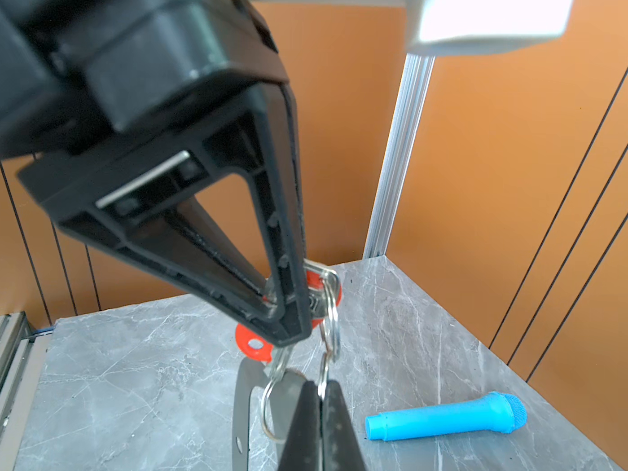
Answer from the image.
**Question:** Report the point-to-point distance between the red key near (242, 336) and the point at (285, 115). Measure in mm. Answer in a sentence.
**Answer:** The direct distance between the red key near (242, 336) and the point at (285, 115) works out to 80 mm.

**Question:** Need depth of the red key near (242, 336) from the camera. Measure in mm. Answer in a sentence.
**Answer:** The depth of the red key near (242, 336) is 120 mm.

**Question:** please estimate depth for the point at (341, 129)
Measure in mm. Answer in a sentence.
**Answer:** From where the picture was taken, the point at (341, 129) is about 627 mm away.

**Question:** If you measured straight from the point at (481, 338) to the point at (511, 383) with a ruler, what would you get? Measure in mm. Answer in a sentence.
**Answer:** The straight-line distance between the point at (481, 338) and the point at (511, 383) is 89 mm.

**Question:** Of the two, the point at (394, 442) and the point at (322, 116), which one is farther back? Answer in a sentence.
**Answer:** Comparing the point at (322, 116) and the point at (394, 442), the more distant object is the point at (322, 116).

**Question:** Give the 3D distance separating the point at (322, 116) and the point at (341, 129). Measure in mm. Answer in a sentence.
**Answer:** The point at (322, 116) and the point at (341, 129) sit about 53 mm from each other.

